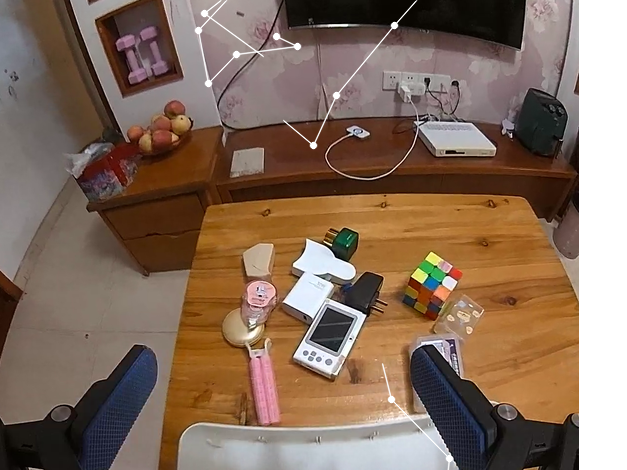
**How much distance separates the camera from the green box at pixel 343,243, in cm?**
That's 41.1 centimetres.

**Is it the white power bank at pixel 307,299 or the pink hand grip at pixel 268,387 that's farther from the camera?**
The white power bank sits farther back.

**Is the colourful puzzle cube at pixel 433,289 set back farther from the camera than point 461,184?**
no

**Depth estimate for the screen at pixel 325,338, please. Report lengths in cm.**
Close to 33.4 centimetres.

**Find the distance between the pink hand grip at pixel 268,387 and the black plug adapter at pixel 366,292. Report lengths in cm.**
Just about 16.9 centimetres.

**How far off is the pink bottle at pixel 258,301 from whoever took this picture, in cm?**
Estimated at 37.1 centimetres.

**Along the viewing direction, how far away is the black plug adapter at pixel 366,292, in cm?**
About 37.2 centimetres.

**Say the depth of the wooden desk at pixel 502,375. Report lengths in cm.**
It's 28.8 centimetres away.

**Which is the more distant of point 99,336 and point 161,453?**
Point 99,336 sits farther back.

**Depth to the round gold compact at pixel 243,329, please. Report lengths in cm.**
That's 35.9 centimetres.

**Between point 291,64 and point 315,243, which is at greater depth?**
I think point 291,64.

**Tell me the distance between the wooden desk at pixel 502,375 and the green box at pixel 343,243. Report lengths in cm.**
About 28.9 centimetres apart.

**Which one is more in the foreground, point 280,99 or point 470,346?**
That would be point 470,346.

